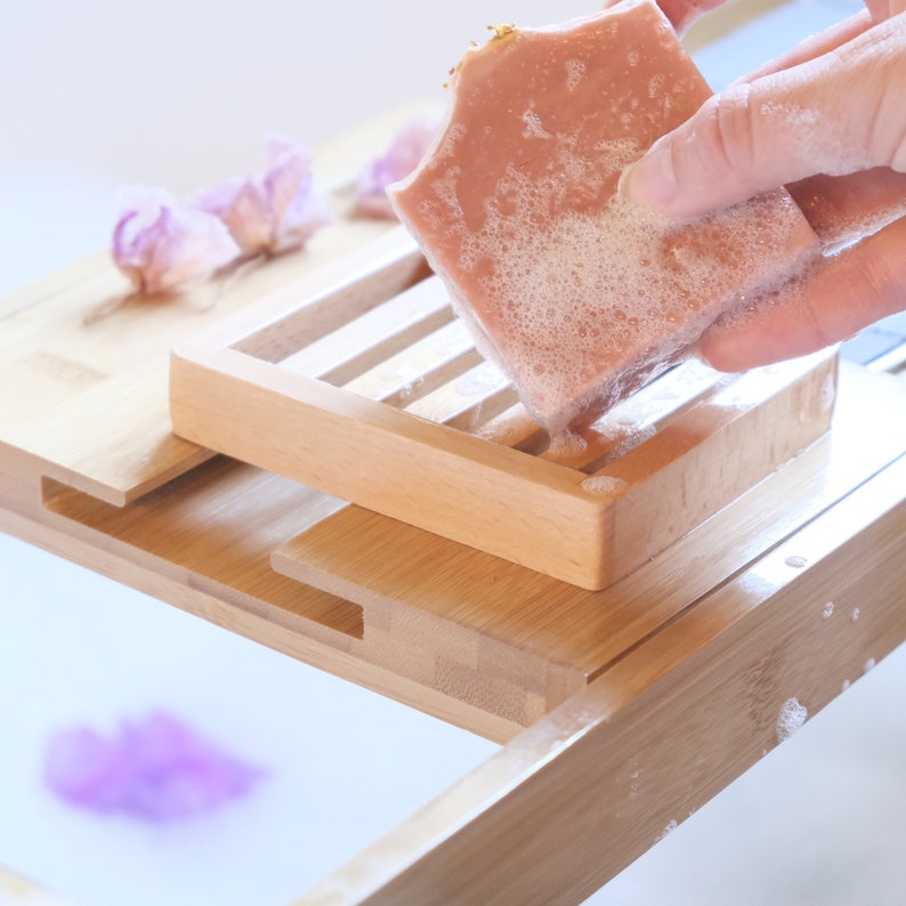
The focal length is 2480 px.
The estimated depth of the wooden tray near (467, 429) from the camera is 49 centimeters.
